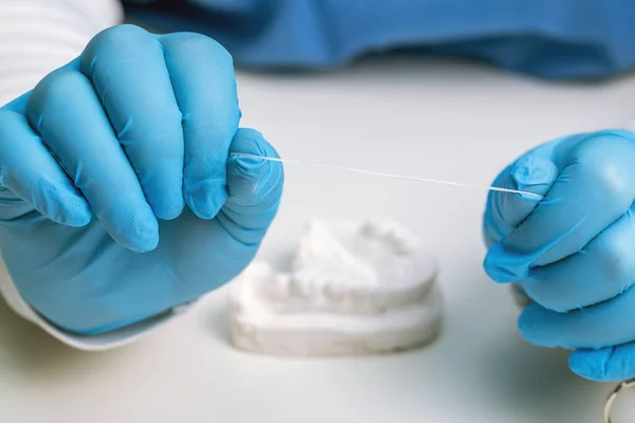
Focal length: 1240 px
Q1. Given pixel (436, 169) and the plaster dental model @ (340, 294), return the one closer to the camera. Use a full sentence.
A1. Between the plaster dental model @ (340, 294) and pixel (436, 169), the nearer to the camera turns out to be the plaster dental model @ (340, 294).

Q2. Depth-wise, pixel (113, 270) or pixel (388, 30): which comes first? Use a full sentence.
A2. The nearer to the camera, of pixel (113, 270) and pixel (388, 30), is pixel (113, 270).

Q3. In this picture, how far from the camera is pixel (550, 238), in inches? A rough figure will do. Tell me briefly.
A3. Measured from the camera, pixel (550, 238) is 13 inches away.

